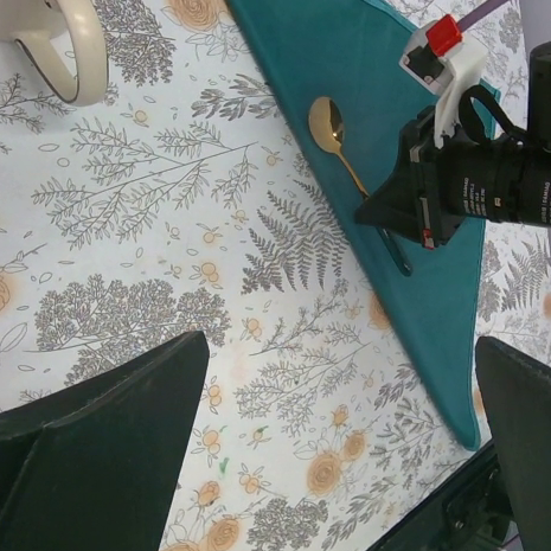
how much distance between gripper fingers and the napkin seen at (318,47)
0.360 m

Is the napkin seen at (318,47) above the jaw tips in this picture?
yes

